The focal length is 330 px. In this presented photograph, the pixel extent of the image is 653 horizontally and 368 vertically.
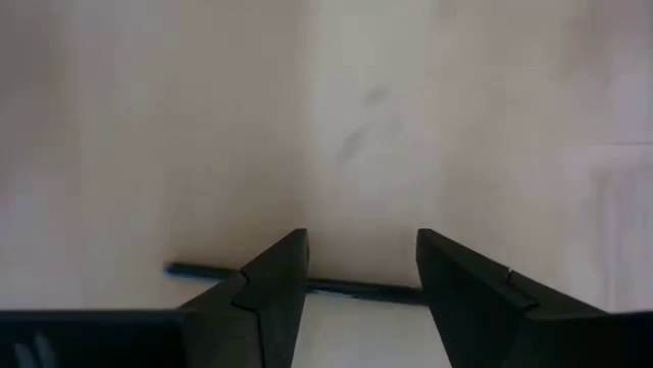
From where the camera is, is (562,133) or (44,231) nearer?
(44,231)

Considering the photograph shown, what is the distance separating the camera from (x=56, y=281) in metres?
0.10

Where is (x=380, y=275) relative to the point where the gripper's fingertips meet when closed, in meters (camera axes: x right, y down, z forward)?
(0.007, 0.011, 0.001)

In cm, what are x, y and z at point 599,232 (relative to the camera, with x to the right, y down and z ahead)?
(9.9, 1.7, 12.0)

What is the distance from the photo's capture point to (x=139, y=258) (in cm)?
10.0

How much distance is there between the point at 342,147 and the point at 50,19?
3.75 inches

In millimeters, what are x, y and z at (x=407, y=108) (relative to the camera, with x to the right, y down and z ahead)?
(27, -26, 112)

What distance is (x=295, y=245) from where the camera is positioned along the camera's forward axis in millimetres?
90

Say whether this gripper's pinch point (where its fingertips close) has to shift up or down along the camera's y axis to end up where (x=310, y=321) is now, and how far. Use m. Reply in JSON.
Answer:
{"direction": "down", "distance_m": 0.025}

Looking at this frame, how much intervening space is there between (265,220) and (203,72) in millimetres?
50

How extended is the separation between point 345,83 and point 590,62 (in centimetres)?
9.2

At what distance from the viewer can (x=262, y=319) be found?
2.40 inches

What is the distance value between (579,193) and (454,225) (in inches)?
1.94

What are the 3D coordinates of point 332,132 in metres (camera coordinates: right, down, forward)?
(0.001, -0.017, 0.108)

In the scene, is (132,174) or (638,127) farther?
(638,127)

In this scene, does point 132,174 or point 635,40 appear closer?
point 132,174

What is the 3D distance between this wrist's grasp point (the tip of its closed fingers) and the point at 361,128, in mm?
38

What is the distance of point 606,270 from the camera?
12.0 centimetres

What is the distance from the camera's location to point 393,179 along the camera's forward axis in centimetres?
11.1

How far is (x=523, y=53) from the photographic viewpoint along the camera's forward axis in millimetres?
117

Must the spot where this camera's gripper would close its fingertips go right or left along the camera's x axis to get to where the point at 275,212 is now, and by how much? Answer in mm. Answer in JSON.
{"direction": "left", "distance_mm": 27}

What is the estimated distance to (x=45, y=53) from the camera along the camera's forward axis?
9.8 centimetres

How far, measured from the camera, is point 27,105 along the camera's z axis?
97 millimetres

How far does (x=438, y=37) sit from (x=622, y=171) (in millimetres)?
85
